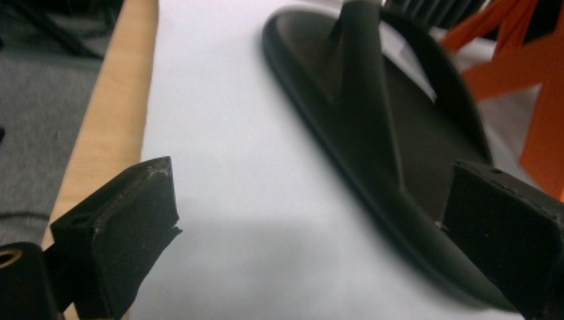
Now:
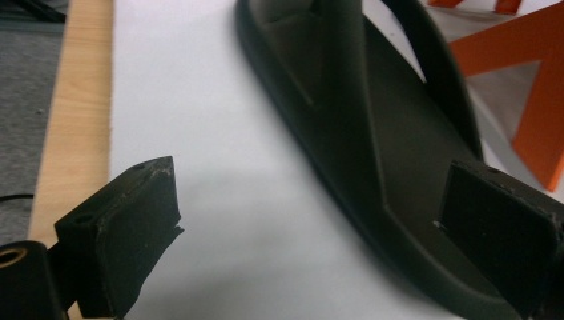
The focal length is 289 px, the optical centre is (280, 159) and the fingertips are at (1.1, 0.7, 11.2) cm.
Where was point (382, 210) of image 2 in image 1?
[398, 192]
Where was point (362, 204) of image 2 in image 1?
[379, 190]
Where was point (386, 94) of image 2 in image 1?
[400, 105]
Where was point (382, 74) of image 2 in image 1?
[397, 91]
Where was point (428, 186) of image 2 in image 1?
[442, 184]
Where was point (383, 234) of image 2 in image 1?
[401, 218]
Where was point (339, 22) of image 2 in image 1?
[359, 35]
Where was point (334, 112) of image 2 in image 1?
[355, 107]
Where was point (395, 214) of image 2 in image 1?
[412, 195]
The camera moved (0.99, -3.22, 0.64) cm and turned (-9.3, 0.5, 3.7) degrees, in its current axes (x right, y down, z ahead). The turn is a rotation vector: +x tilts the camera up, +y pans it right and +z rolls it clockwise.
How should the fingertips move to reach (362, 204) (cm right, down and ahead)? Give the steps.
Match in image 1: (379, 190)
Lens distortion: small
With the camera's turn undone = (379, 190) rotated by (9.3, -0.5, -3.7) degrees = (376, 137)
Disparity in y = 137 − 204 = -67 px
Pixels from centre = 137 − 159 = -22 px
Depth = (focal length × move down − pixels from centre × move ahead) / disparity = (289 × (-3.22) − (-22) × 0.64) / (-67) = (-930.58 − (-14.08)) / (-67) = -916.5 / (-67) = 13.7 cm
Right of the camera = (x − centre x) × depth / focal length = (362 − 280) × 13.7 / 289 = 3.9 cm
Down from the camera = (y − centre y) × depth / focal length = (204 − 159) × 13.7 / 289 = 2.1 cm
Offset = (right, down, depth) − fingertips = (3.9, 2.1, 13.7) − (1.1, 0.7, 11.2) = (2.8, 1.4, 2.5) cm
Between the fingers? no
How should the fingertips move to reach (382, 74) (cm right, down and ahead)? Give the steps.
Match in image 1: (397, 91)
Lens distortion: small
With the camera's turn undone = (397, 91) rotated by (9.3, -0.5, -3.7) degrees = (394, 31)
Disparity in y = 31 − 74 = -43 px
Pixels from centre = 31 − 159 = -128 px
Depth = (focal length × move down − pixels from centre × move ahead) / disparity = (289 × (-3.22) − (-128) × 0.64) / (-43) = (-930.58 − (-81.92)) / (-43) = -848.66 / (-43) = 19.7 cm
Right of the camera = (x − centre x) × depth / focal length = (382 − 280) × 19.7 / 289 = 7.0 cm
Down from the camera = (y − centre y) × depth / focal length = (74 − 159) × 19.7 / 289 = -5.8 cm
Offset = (right, down, depth) − fingertips = (7.0, -5.8, 19.7) − (1.1, 0.7, 11.2) = (5.9, -6.5, 8.5) cm
Between the fingers? no
